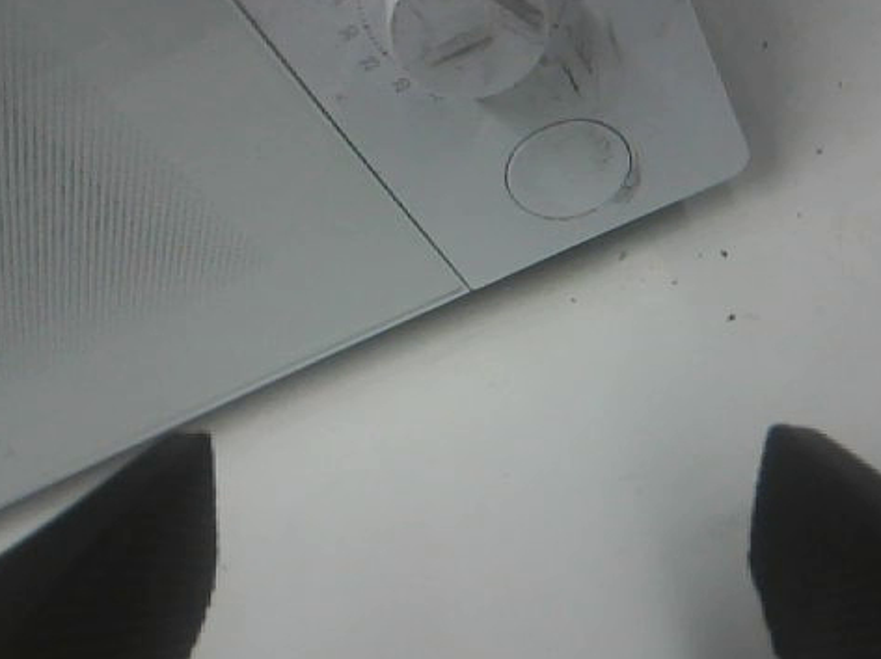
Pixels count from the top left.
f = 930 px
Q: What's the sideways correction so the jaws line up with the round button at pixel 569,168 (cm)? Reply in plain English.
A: That's 2.7 centimeters to the right.
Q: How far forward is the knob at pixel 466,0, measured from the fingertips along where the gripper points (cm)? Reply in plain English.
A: 10.8 centimeters more.
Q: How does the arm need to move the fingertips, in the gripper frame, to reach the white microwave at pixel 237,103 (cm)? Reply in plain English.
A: It needs 5.9 centimeters to the left, 2.4 centimeters up and 13.2 centimeters forward.
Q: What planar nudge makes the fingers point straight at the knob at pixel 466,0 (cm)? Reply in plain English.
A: That's 0.2 centimeters to the left and 5.2 centimeters up.
